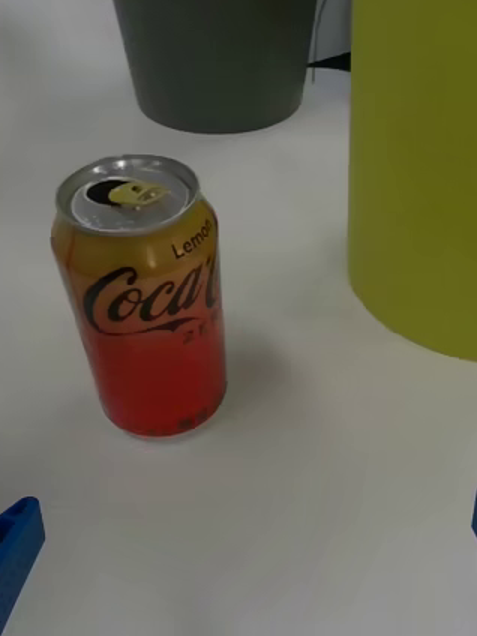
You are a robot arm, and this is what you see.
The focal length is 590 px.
| lens-to-spot at pixel (9, 630) distance (centimeters) | 22.6 |
| camera range to the spot at pixel (411, 320) (centimeters) | 32.9 |
| range to the spot at pixel (396, 0) (centimeters) | 23.5 |
| the spot at pixel (56, 287) vs the spot at pixel (80, 17) closest | spot at pixel (56, 287) |
| the spot at pixel (443, 474) z distance from camera (centimeters) | 27.5 |
| measured depth of the spot at pixel (180, 452) (centimeters) | 28.7 |
| point-to-point distance the spot at pixel (443, 474)–the spot at pixel (396, 0) (centimeters) | 20.8 |
